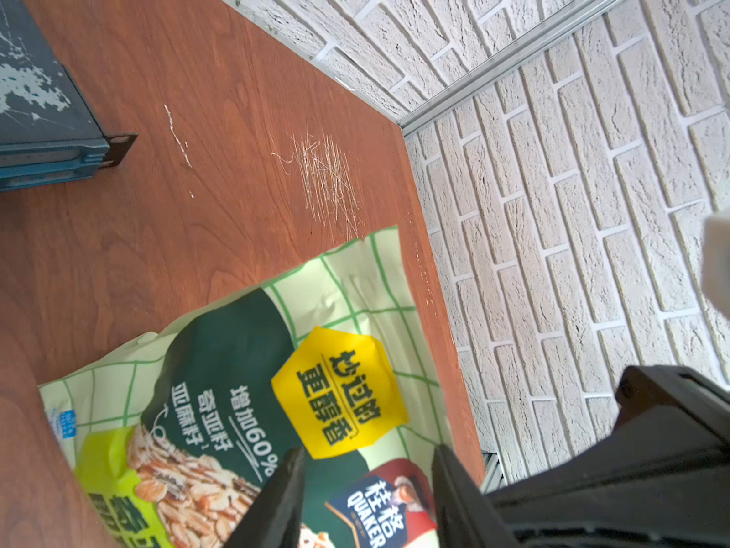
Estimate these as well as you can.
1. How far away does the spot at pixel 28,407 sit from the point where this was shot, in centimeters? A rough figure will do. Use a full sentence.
In camera coordinates, the spot at pixel 28,407 has a depth of 19 centimeters.
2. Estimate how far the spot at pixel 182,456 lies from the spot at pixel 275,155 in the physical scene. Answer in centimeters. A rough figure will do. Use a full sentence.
The actual distance between the spot at pixel 275,155 and the spot at pixel 182,456 is close to 36 centimeters.
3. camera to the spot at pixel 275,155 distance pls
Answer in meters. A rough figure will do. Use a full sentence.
The distance between the lens and the spot at pixel 275,155 is 0.42 meters.
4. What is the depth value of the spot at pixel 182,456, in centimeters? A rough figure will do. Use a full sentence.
In camera coordinates, the spot at pixel 182,456 has a depth of 14 centimeters.
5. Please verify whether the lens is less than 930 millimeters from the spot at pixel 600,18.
yes
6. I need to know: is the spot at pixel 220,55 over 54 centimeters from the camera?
no
